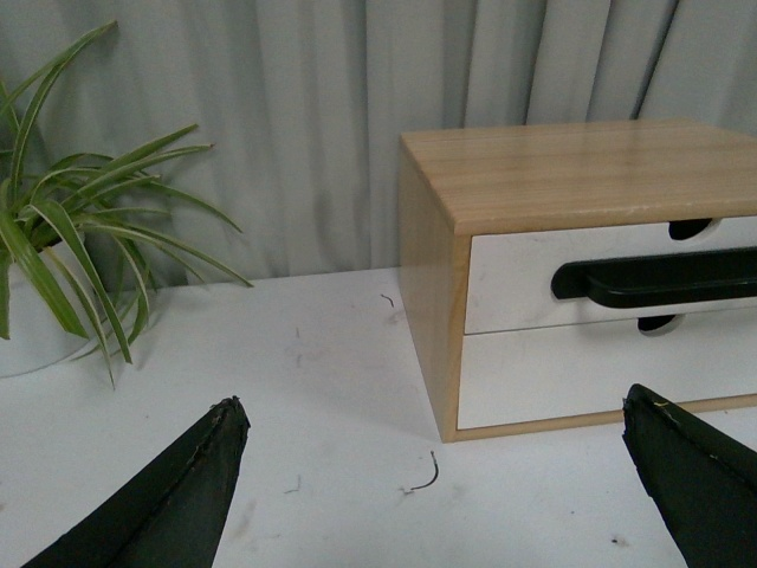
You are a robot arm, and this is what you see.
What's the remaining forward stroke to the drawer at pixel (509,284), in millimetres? 211 millimetres.
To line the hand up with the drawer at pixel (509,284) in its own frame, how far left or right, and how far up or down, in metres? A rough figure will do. Right by 0.08 metres, then down by 0.09 metres.
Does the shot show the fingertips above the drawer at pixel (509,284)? No.
